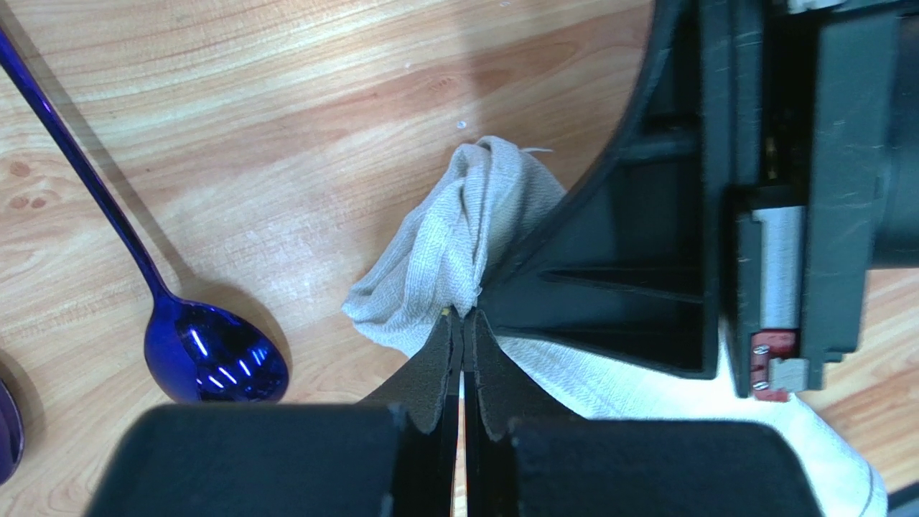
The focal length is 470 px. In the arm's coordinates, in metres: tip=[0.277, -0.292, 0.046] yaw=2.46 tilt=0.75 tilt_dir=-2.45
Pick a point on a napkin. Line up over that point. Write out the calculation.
Napkin: at (447, 253)
Where the gripper would land: (448, 298)
Offset right in the picture: about -0.005 m
Offset up in the picture: about 0.022 m
Picture right, in the arm's axes = (cos(yaw), sin(yaw)) = (cos(2.46), sin(2.46)) = (-0.777, 0.630)
Picture up, in the arm's axes = (-sin(yaw), cos(yaw)) = (-0.630, -0.777)
Move = offset right * picture right + offset up * picture up = -0.005 * (-0.777, 0.630) + 0.022 * (-0.630, -0.777) = (-0.010, -0.020) m
Target = tip + move = (0.277, -0.292) + (-0.010, -0.020) = (0.267, -0.312) m
Distance to move = sqrt((-0.010)^2 + (-0.020)^2) = 0.022 m
Already lined up (within 0.02 m)? 0.022 >= 0.02, so no
